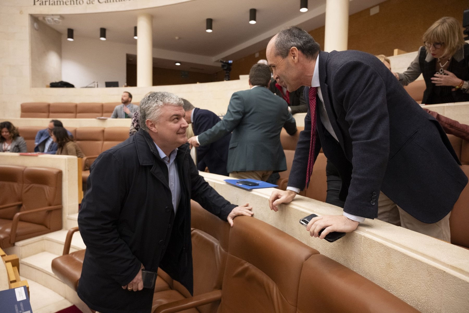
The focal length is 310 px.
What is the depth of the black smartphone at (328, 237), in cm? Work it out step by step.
Opposite edges: (304, 217), (339, 238)
Physical size across the view ≈ 12.0 cm
Apparent size = √((339 - 304)² + (238 - 217)²) = 41 px
Distance from the camera = focal length · physical size / apparent size = 310 · 12.0 / 41 = 90.7 cm
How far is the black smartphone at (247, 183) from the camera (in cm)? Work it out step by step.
Opposite edges: (237, 180), (258, 185)
Physical size across the view ≈ 11.8 cm
Apparent size = √((258 - 237)² + (185 - 180)²) = 22 px
Distance from the camera = focal length · physical size / apparent size = 310 · 11.8 / 22 = 166.3 cm
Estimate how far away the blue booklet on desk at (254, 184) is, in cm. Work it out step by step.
Opposite edges: (224, 180), (277, 186)
Physical size across the view ≈ 29.6 cm
Apparent size = √((277 - 224)² + (186 - 180)²) = 53 px
Distance from the camera = focal length · physical size / apparent size = 310 · 29.6 / 53 = 173.1 cm
